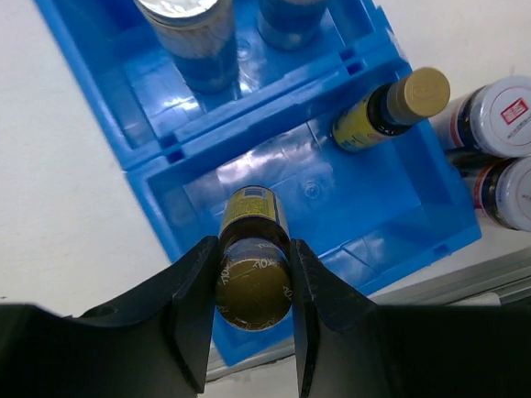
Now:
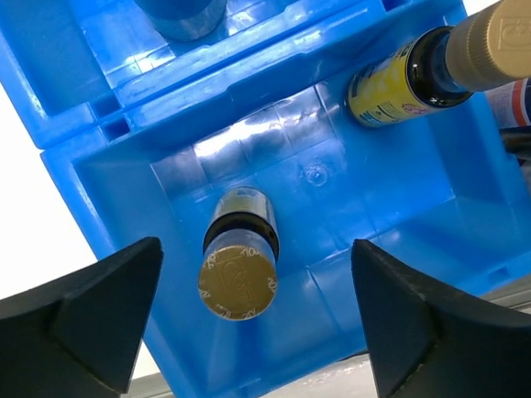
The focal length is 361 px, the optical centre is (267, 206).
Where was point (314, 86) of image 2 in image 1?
[306, 123]
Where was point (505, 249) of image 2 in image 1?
[447, 233]
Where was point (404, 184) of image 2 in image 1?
[380, 195]
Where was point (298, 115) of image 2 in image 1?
[295, 144]
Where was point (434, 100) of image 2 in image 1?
[387, 131]
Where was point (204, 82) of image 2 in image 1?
[232, 124]
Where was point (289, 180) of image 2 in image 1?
[291, 194]
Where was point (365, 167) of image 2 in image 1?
[349, 182]
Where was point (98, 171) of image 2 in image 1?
[157, 187]
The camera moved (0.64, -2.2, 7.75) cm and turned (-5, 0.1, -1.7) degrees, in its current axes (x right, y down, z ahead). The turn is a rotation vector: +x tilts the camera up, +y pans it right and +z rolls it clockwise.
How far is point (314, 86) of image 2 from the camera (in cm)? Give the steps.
In image 1: (306, 123)
Lens distortion: small
With the camera's turn undone = (306, 123) rotated by (5, -0.1, 1.7) degrees = (309, 90)
Parallax in x = 309 − 314 = -5 px, too small to triangulate
Estimated depth ≈ 26.6 cm
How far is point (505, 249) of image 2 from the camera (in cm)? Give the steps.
In image 1: (447, 233)
Lens distortion: small
With the camera's turn undone = (447, 233) rotated by (5, -0.1, 1.7) degrees = (445, 207)
Parallax in x = 445 − 505 = -60 px
Pixels from centre = 445 − 267 = 178 px
Depth = (focal length × move right − pixels from centre × move ahead) / parallax = (361 × 0.64 − 178 × 7.75) / (-60) = (231.04 − 1379.5) / (-60) = -1148.46 / (-60) = 19.1 cm
